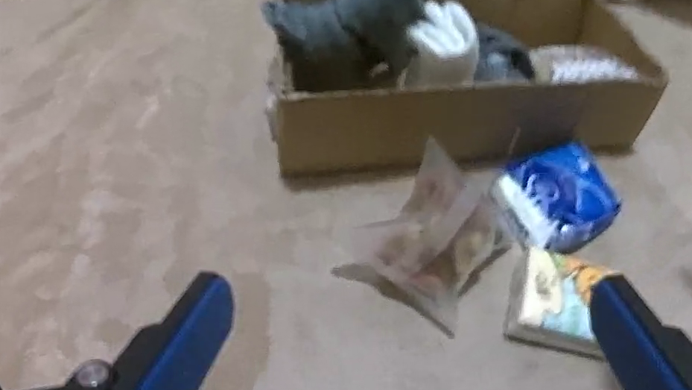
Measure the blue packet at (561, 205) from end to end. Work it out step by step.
Actual span ≈ 6.3 cm
Edge pixels: (531, 155), (585, 244)
Span in pixels = sqrt((585 - 531)^2 + (244 - 155)^2) = 104 px
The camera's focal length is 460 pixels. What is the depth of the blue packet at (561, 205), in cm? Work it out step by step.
Depth = focal length * actual span / span in pixels = 460 * 6.3 / 104 = 27.9 cm
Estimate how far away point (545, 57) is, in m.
0.317
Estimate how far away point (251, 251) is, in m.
0.233
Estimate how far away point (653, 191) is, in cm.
29.7
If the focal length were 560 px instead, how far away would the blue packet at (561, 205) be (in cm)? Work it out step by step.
Depth = focal length * actual span / span in pixels = 560 * 6.3 / 104 = 33.9 cm
